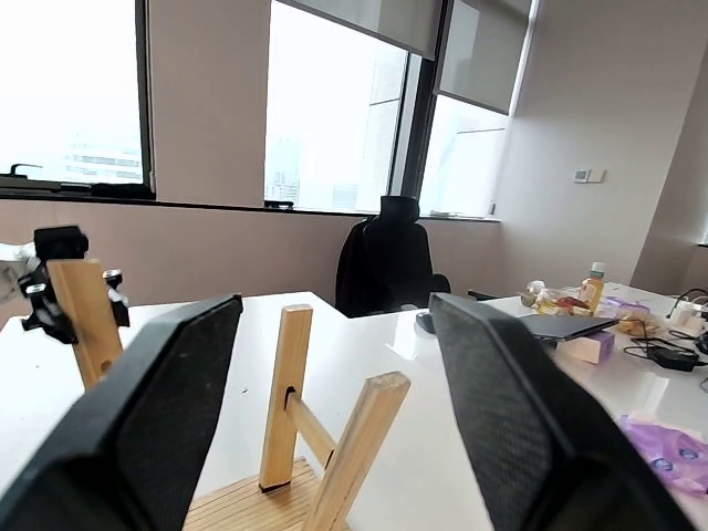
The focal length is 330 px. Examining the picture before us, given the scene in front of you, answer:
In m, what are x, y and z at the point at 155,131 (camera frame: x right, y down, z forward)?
(-0.746, -0.607, 1.334)

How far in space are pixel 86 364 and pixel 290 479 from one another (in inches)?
9.55

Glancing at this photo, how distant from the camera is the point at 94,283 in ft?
0.992

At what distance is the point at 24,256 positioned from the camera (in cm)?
33.2

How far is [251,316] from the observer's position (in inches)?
35.35

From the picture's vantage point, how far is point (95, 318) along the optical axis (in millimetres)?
304

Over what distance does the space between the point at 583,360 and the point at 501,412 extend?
0.984 metres

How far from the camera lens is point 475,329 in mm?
75

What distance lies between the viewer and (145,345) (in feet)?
0.218

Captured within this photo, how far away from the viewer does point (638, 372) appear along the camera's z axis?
32.18 inches

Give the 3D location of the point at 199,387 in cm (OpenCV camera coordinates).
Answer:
(-3.2, 2.3, 7.6)

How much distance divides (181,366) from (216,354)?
0.015 metres

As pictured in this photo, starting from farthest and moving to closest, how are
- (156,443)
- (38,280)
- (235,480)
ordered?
(235,480) → (38,280) → (156,443)

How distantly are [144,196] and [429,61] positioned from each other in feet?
5.793

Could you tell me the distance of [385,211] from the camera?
163.8cm

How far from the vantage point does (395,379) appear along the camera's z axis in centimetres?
22.4

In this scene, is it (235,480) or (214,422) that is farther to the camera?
(235,480)

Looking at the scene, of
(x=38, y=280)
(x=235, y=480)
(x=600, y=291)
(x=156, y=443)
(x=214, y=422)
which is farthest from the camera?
(x=600, y=291)

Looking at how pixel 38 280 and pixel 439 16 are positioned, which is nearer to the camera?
pixel 38 280

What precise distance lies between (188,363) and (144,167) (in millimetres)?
1667

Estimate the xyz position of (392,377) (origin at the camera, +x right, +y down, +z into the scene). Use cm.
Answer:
(3.2, 6.3, 22.6)

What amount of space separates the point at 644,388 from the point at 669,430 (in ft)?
1.037

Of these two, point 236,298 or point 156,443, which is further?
point 236,298
